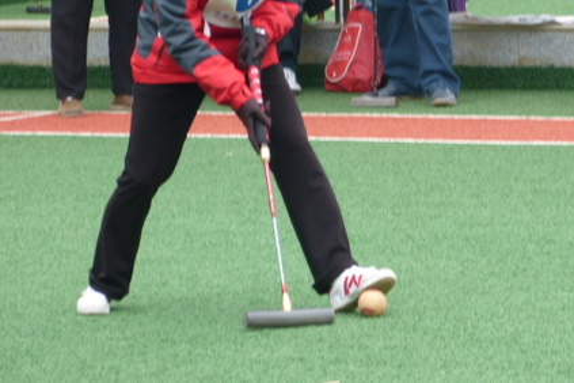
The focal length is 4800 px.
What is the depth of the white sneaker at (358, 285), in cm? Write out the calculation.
Opposite edges: (330, 303), (393, 271)
Real span across the line of sight: about 18.4 cm
Span in the image = sqrt((393 - 330)^2 + (303 - 271)^2) = 71 px
Depth = focal length * real span / span in the image = 4800 * 18.4 / 71 = 1243.9 cm
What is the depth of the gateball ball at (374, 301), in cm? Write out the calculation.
Opposite edges: (357, 303), (387, 303)
Real span across the line of sight: about 7.8 cm
Span in the image = 387 - 357 = 30 px
Depth = focal length * real span / span in the image = 4800 * 7.8 / 30 = 1248.0 cm
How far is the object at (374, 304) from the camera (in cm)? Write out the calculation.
Opposite edges: (357, 303), (387, 303)
Real span across the line of sight: about 7.8 cm
Span in the image = 387 - 357 = 30 px
Depth = focal length * real span / span in the image = 4800 * 7.8 / 30 = 1248.0 cm
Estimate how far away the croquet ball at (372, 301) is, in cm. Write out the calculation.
Opposite edges: (357, 303), (387, 303)
Real span across the line of sight: about 7.8 cm
Span in the image = 387 - 357 = 30 px
Depth = focal length * real span / span in the image = 4800 * 7.8 / 30 = 1248.0 cm
